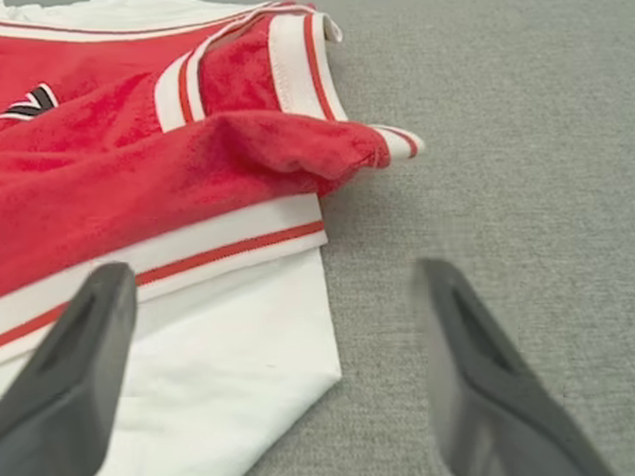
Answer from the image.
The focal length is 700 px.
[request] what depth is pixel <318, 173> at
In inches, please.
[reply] about 7.9 in
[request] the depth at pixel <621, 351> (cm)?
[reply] about 20.4 cm
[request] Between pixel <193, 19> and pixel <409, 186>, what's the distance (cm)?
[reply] about 17.9 cm
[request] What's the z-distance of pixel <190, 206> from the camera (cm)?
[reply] about 20.8 cm
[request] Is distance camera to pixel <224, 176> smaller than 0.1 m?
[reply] nope
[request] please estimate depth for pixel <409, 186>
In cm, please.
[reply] about 25.4 cm
